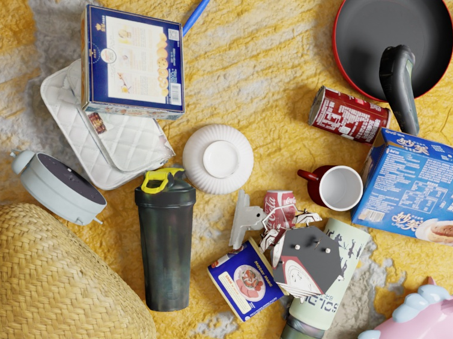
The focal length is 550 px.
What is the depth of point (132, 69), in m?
0.79
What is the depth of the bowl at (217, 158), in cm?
88.8
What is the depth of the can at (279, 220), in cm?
92.1
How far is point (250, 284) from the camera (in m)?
0.89
